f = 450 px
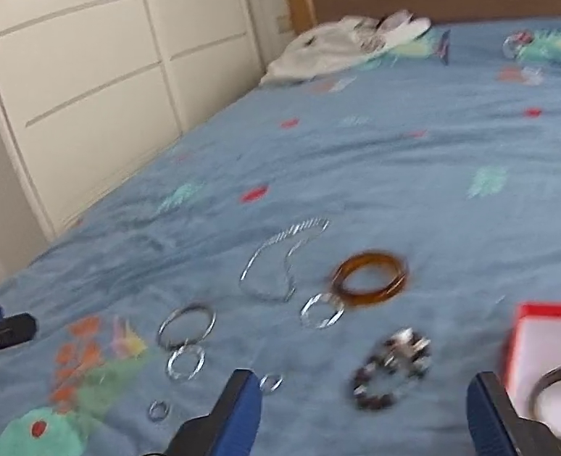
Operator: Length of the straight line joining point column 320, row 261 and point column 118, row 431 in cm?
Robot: Just about 28.2cm.
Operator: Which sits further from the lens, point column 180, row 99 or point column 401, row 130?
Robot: That would be point column 180, row 99.
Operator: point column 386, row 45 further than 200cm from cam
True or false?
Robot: false
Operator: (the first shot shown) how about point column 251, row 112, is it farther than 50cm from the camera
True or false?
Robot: true
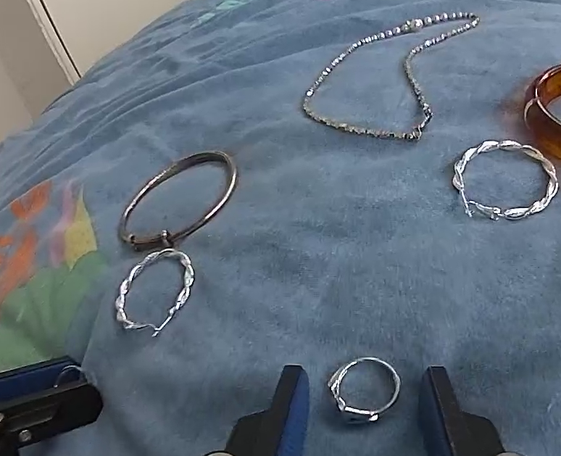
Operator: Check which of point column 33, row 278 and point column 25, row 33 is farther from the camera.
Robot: Point column 25, row 33 is farther.
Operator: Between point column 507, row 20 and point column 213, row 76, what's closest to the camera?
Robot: Point column 507, row 20 sits closer.
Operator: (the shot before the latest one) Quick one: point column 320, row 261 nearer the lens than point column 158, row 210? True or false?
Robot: true
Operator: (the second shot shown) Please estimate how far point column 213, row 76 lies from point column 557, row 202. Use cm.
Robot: I'd say 26.0cm.
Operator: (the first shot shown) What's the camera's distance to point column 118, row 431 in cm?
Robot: Maybe 37.2cm.
